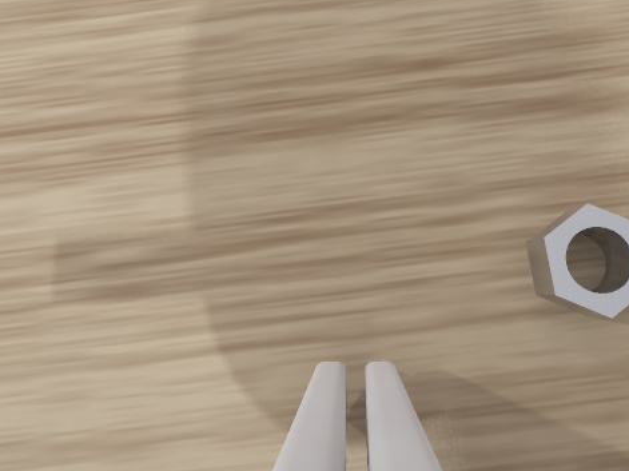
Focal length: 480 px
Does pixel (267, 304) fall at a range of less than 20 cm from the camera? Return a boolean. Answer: true
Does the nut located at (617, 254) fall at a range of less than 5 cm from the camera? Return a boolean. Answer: false
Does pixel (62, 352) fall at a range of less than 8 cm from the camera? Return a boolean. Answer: false
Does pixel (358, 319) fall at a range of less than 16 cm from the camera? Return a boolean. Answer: true
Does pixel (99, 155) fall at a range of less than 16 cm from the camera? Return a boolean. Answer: true
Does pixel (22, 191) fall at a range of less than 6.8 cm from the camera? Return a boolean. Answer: false
